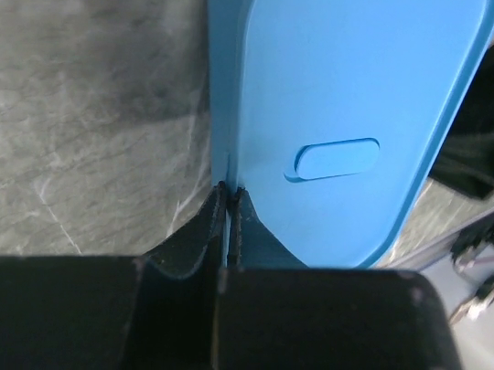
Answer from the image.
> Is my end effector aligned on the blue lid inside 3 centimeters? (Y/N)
N.
